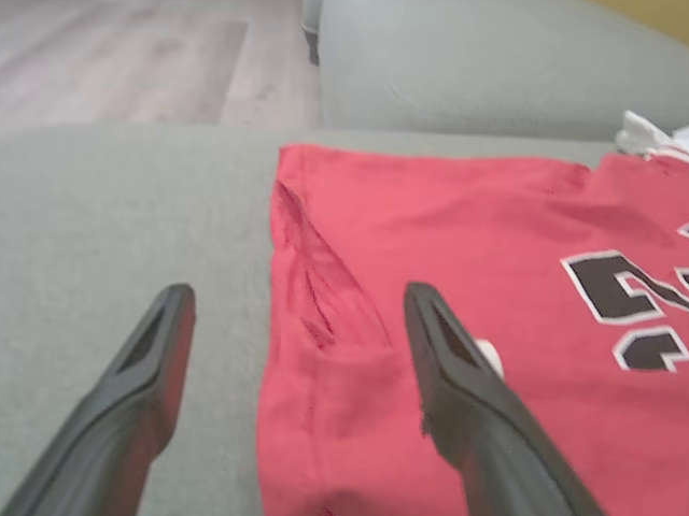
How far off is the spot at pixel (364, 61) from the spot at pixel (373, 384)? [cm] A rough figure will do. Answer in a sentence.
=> The distance is about 69 cm.
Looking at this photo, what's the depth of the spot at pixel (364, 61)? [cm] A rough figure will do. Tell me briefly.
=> 78 cm or so.
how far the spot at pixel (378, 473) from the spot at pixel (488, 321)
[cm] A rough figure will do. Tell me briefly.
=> Somewhere around 10 cm.
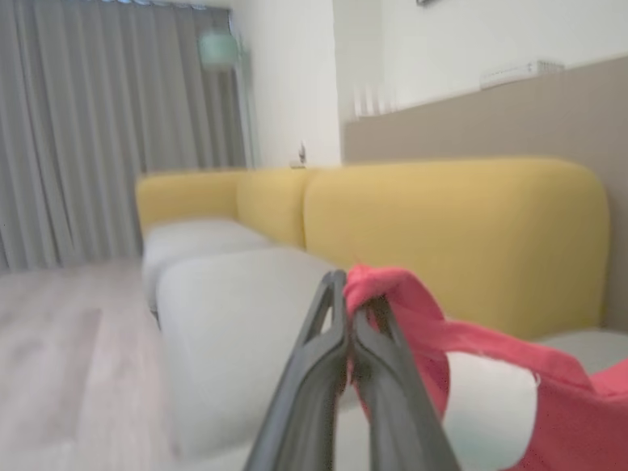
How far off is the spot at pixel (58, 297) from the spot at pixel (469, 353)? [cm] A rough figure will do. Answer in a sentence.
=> The distance is about 280 cm.
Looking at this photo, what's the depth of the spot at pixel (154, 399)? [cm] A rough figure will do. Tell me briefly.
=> 125 cm or so.
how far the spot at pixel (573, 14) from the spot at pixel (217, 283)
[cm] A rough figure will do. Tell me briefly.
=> Somewhere around 131 cm.
